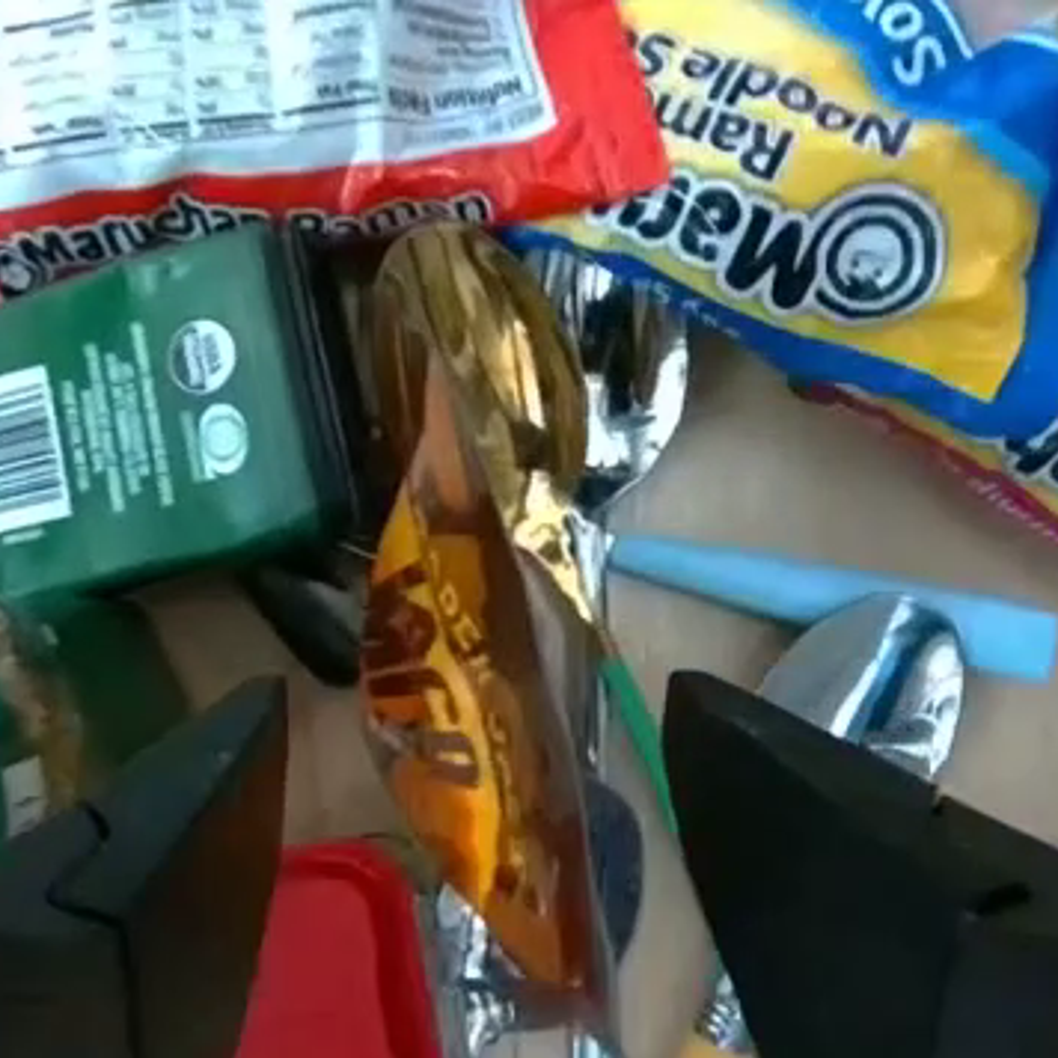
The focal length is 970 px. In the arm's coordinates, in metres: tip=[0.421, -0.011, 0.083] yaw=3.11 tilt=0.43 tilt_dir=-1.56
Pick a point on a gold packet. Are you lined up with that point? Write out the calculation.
Gold packet: at (471, 622)
Going straight down, the gripper lands at: (461, 688)
Offset right in the picture: about 0.002 m
Offset up in the picture: about 0.010 m
Picture right, in the arm's axes = (cos(yaw), sin(yaw)) = (cos(3.11), sin(3.11)) = (-1.000, 0.032)
Picture up, in the arm's axes = (-sin(yaw), cos(yaw)) = (-0.032, -1.000)
Move = offset right * picture right + offset up * picture up = 0.002 * (-1.000, 0.032) + 0.010 * (-0.032, -1.000) = (-0.002, -0.010) m
New position = tip + move = (0.421, -0.011) + (-0.002, -0.010) = (0.419, -0.021) m
Distance to move = sqrt((-0.002)^2 + (-0.010)^2) = 0.010 m
Lined up (within 0.02 m)? 0.010 < 0.02, so yes
